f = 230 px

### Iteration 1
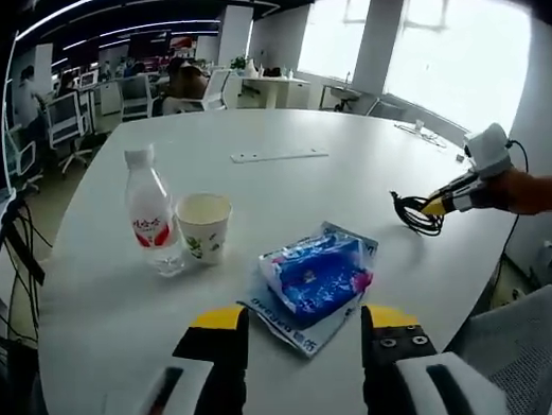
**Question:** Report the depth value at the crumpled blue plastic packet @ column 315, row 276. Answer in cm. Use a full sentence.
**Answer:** The crumpled blue plastic packet @ column 315, row 276 lies at roughly 27.0 centimetres from the camera.

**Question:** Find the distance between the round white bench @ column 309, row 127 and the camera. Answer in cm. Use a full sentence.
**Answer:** The round white bench @ column 309, row 127 has a depth from the camera of 89.5 centimetres.

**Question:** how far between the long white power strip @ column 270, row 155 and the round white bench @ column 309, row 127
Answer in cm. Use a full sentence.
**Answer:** The 3D distance between the long white power strip @ column 270, row 155 and the round white bench @ column 309, row 127 comes to 37.2 centimetres.

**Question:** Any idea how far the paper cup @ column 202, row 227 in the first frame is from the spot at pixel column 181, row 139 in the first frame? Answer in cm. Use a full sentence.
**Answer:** Between the paper cup @ column 202, row 227 in the first frame and the spot at pixel column 181, row 139 in the first frame, the distance is 52.5 centimetres.


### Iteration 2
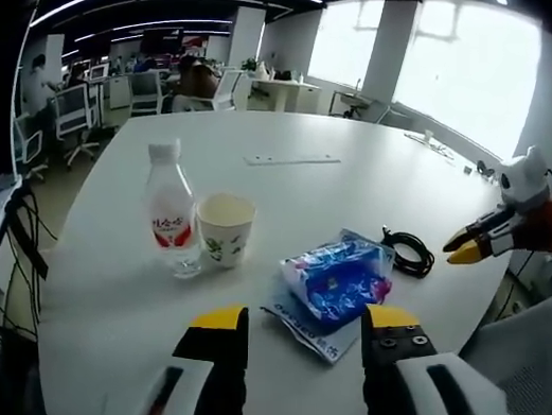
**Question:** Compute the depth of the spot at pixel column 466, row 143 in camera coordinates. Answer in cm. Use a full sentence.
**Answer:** The camera sees the spot at pixel column 466, row 143 at a depth of 175.7 centimetres.

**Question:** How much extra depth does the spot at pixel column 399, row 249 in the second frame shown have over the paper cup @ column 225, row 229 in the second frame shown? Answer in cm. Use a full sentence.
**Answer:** The spot at pixel column 399, row 249 in the second frame shown sits deeper in the scene than the paper cup @ column 225, row 229 in the second frame shown, by 11.4 centimetres.

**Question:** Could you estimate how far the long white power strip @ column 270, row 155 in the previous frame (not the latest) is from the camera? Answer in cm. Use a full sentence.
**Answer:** In camera coordinates, the long white power strip @ column 270, row 155 in the previous frame (not the latest) has a depth of 61.4 centimetres.

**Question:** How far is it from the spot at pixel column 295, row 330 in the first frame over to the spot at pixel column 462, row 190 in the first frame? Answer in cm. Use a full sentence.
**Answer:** A straight line from the spot at pixel column 295, row 330 in the first frame to the spot at pixel column 462, row 190 in the first frame would be 31.6 centimetres long.

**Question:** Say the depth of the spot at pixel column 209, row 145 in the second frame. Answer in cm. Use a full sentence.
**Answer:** The distance between the lens and the spot at pixel column 209, row 145 in the second frame is 62.3 centimetres.

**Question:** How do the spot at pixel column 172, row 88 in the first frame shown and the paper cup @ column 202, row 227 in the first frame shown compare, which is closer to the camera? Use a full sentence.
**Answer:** Between the paper cup @ column 202, row 227 in the first frame shown and the spot at pixel column 172, row 88 in the first frame shown, the nearer to the camera turns out to be the paper cup @ column 202, row 227 in the first frame shown.

